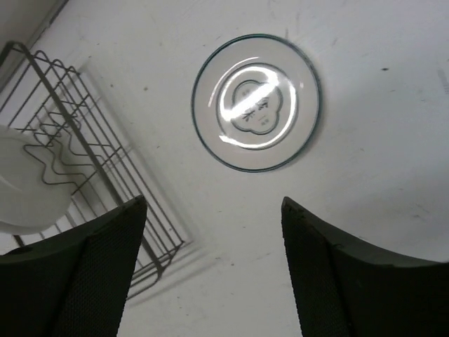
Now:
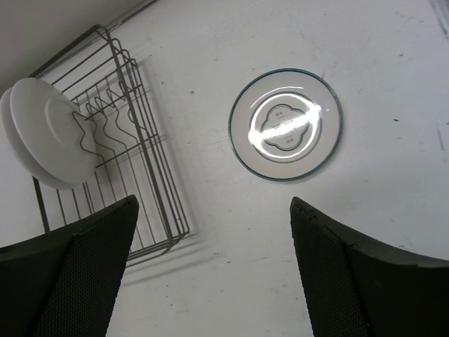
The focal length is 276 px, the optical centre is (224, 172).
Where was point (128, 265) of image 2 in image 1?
[133, 283]
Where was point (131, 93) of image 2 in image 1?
[80, 107]
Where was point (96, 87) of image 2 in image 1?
[44, 108]
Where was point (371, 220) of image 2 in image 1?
[375, 194]
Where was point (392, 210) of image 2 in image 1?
[398, 178]
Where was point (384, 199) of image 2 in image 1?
[386, 167]
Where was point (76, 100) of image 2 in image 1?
[30, 126]
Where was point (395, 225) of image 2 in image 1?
[404, 194]
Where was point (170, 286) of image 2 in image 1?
[181, 297]
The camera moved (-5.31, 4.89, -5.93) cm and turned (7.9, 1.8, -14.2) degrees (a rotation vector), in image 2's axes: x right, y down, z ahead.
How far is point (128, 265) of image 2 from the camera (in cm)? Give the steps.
Match in image 1: (133, 283)
Lens distortion: small
With the camera's turn undone = (133, 283) rotated by (-7.9, -1.8, 14.2) degrees = (86, 302)
Shift in x = 86 − 128 = -42 px
Pixels from centre = 86 − 224 = -138 px
Depth = (focal length × move right − pixels from centre × move ahead) ÷ shift = (276 × (-5.31) − (-138) × (-5.93)) ÷ (-42) = (-1465.56 − 818.34) ÷ (-42) = -2283.9 ÷ (-42) = 54.4 cm
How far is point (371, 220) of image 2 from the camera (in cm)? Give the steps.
Match in image 1: (375, 194)
Lens distortion: small
With the camera's turn undone = (375, 194) rotated by (-7.9, -1.8, 14.2) degrees = (353, 268)
Shift in y = 268 − 220 = 48 px
Pixels from centre = 268 − 172 = 96 px
Depth = (focal length × move down − pixels from centre × move ahead) ÷ shift = (276 × 4.89 − 96 × (-5.93)) ÷ 48 = (1349.64 − (-569.28)) ÷ 48 = 1918.92 ÷ 48 = 40.0 cm
